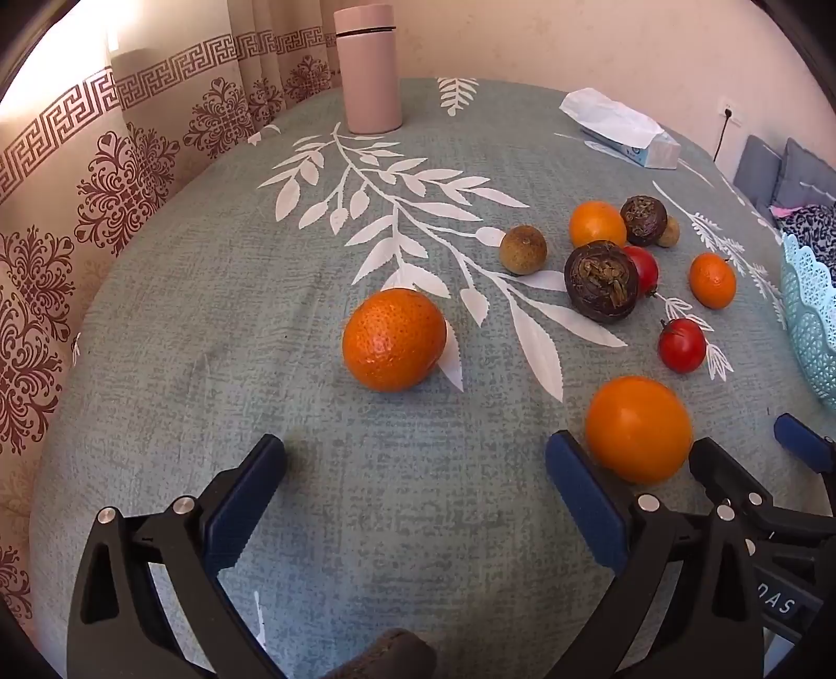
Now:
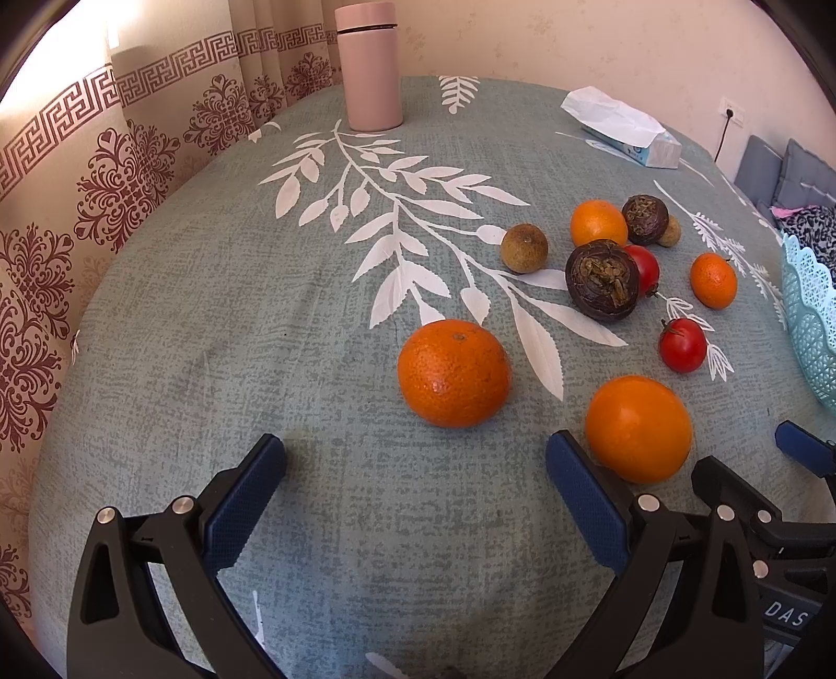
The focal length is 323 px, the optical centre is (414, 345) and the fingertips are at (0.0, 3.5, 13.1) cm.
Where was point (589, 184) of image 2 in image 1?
[588, 184]
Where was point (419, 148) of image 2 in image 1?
[419, 150]
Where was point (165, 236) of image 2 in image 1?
[166, 239]
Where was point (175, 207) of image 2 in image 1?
[175, 210]
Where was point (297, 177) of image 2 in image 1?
[297, 180]
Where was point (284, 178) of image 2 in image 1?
[284, 181]
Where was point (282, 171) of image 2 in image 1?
[282, 173]
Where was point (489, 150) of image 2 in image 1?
[488, 152]
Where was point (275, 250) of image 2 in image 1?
[275, 253]
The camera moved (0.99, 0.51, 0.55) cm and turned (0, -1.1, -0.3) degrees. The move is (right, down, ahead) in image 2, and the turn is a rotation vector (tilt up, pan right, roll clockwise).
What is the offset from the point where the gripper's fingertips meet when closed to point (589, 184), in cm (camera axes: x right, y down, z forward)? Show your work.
Match in image 1: (588, 184)
Lens distortion: too large to triangulate
Depth by eye ≈ 22.7 cm
Right of the camera ≈ 15.4 cm
Down from the camera ≈ -14.1 cm
Offset = (right, down, depth) − fingertips = (15.4, -14.1, 22.7) − (0.0, 3.5, 13.1) = (15.4, -17.6, 9.6) cm
Would the fingertips close on that exact spot? no
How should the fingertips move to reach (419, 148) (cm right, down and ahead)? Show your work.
Match in image 1: (419, 150)
Lens distortion: too large to triangulate
Depth by eye ≈ 25.5 cm
Right of the camera ≈ 0.5 cm
Down from the camera ≈ -18.0 cm
Offset = (right, down, depth) − fingertips = (0.5, -18.0, 25.5) − (0.0, 3.5, 13.1) = (0.5, -21.5, 12.4) cm
Would the fingertips close on that exact spot? no
